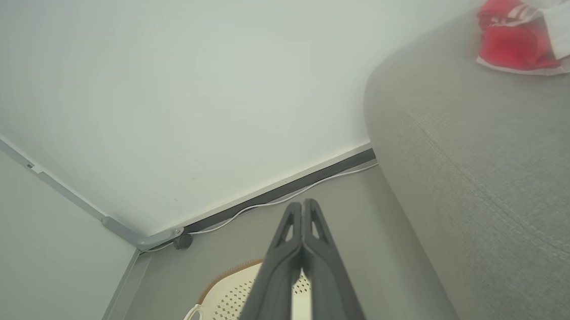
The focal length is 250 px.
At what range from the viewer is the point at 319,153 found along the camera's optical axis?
2.696 ft

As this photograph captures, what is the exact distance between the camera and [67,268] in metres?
0.74

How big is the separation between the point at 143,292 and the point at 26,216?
42.1 centimetres

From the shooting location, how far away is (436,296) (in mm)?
429

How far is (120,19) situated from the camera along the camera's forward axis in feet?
1.96

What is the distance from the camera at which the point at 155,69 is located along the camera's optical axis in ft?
2.17

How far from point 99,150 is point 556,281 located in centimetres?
99.4

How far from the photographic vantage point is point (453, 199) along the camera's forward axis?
0.770 feet

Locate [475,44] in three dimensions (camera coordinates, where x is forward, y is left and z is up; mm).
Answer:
(328, -254, 155)

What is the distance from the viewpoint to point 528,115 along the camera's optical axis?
209 mm

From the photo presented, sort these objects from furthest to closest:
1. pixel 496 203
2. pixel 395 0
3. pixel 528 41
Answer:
pixel 395 0
pixel 528 41
pixel 496 203

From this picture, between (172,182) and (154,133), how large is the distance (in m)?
0.19

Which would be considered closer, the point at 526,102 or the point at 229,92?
the point at 526,102

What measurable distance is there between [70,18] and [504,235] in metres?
0.86

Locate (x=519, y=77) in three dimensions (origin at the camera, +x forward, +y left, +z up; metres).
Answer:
(0.242, -0.237, 0.085)

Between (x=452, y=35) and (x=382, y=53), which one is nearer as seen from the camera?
(x=452, y=35)

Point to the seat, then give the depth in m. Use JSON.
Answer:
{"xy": [507, 176], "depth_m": 0.193}

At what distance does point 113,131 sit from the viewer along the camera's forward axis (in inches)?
29.66
